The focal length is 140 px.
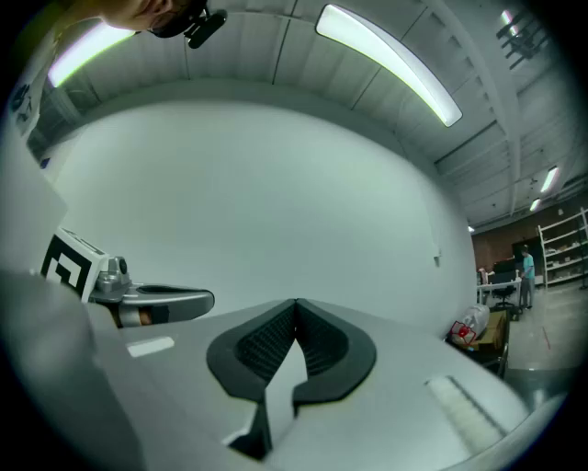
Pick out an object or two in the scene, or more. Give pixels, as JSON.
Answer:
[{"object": "distant person", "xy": [525, 268]}, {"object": "wall", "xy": [275, 202]}]

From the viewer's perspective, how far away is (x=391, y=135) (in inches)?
38.73

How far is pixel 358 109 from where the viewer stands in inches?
35.86

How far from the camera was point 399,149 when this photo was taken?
94.3cm

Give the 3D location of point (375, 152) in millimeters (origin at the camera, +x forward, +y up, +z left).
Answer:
(811, 566, -551)

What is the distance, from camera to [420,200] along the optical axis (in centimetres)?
84.6

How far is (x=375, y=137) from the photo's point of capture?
34.39 inches

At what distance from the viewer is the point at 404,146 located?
1.002 metres

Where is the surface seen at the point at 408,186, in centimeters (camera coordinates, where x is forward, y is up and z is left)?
(83.2, 34.7, -82.9)

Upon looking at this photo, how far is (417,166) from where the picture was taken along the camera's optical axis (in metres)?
0.977

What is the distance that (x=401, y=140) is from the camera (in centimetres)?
103.0
